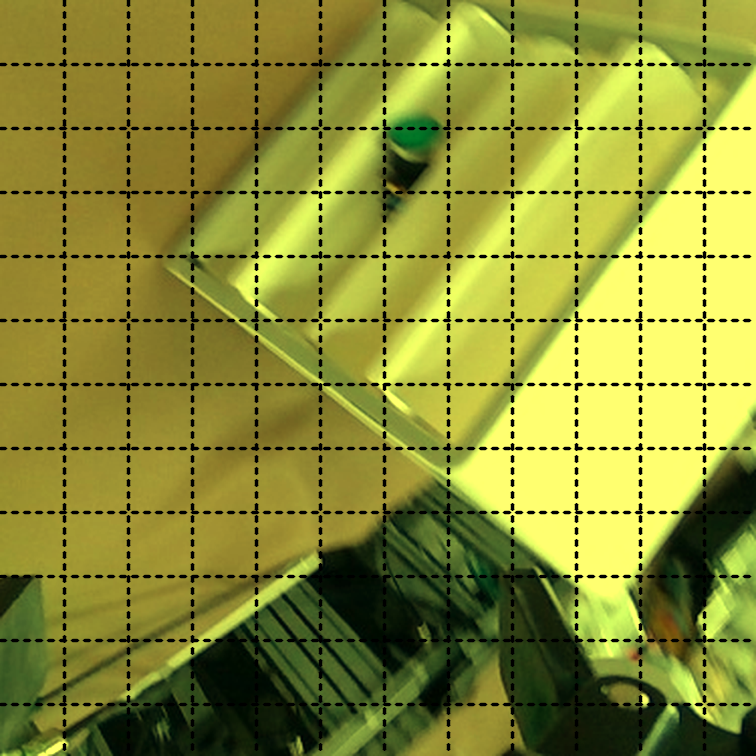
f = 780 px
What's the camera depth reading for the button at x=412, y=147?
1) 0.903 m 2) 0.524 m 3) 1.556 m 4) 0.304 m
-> 2
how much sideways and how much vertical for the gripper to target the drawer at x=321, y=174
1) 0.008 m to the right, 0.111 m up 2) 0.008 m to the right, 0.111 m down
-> 1
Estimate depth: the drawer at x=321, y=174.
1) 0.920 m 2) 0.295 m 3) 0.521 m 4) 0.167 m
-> 3
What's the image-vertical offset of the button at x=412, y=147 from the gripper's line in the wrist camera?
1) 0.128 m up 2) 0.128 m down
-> 1
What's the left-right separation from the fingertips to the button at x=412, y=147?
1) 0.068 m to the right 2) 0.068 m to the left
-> 1
